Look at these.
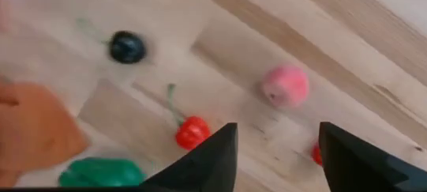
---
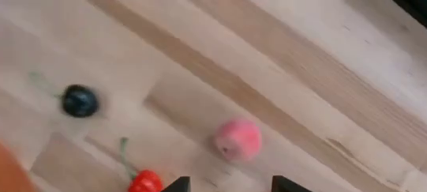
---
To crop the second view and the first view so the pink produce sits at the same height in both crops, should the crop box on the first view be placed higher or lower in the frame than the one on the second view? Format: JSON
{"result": "higher"}
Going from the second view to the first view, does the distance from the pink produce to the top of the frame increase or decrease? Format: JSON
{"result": "decrease"}
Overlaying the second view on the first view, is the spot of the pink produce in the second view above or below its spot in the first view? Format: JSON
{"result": "below"}
